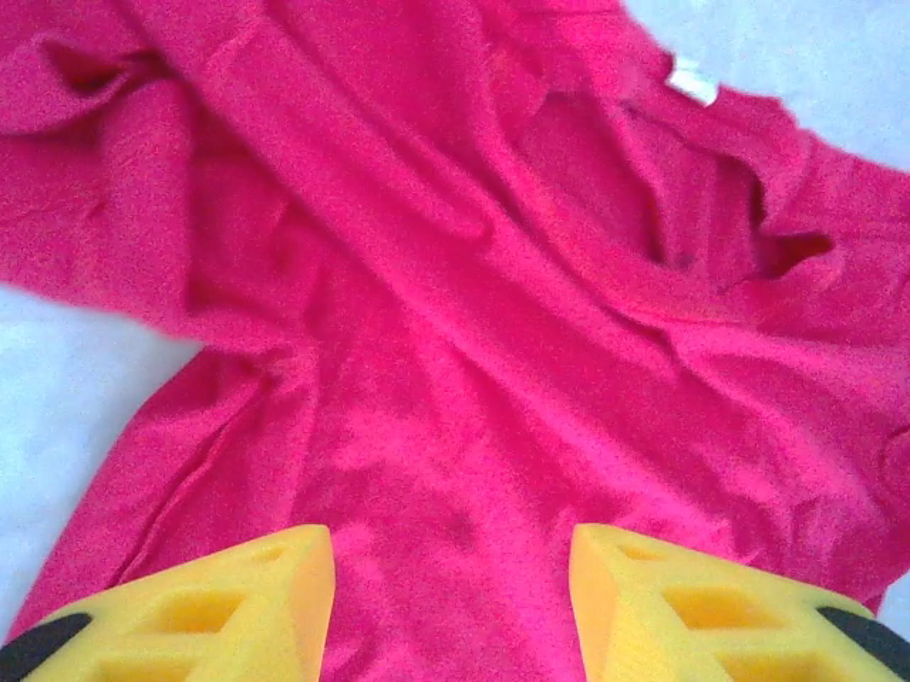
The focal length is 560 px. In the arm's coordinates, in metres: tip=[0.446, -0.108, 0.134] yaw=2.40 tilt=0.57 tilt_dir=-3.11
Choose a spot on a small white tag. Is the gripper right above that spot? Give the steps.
Small white tag: pixel (693, 84)
Where the gripper would land: (317, 427)
Error right in the picture ~ 0.167 m
Error up in the picture ~ 0.138 m
Picture right, in the arm's axes = (cos(yaw), sin(yaw)) = (cos(2.40), sin(2.40)) = (-0.737, 0.675)
Picture up, in the arm's axes = (-sin(yaw), cos(yaw)) = (-0.675, -0.737)
Move = error right * picture right + error up * picture up = 0.167 * (-0.737, 0.675) + 0.138 * (-0.675, -0.737) = (-0.216, 0.011) m
Goal = tip + move = (0.446, -0.108) + (-0.216, 0.011) = (0.230, -0.097) m
Distance to move = sqrt((-0.216)**2 + 0.011**2) = 0.216 m
Lined up (within 0.02 m)? 0.216 >= 0.02, so no
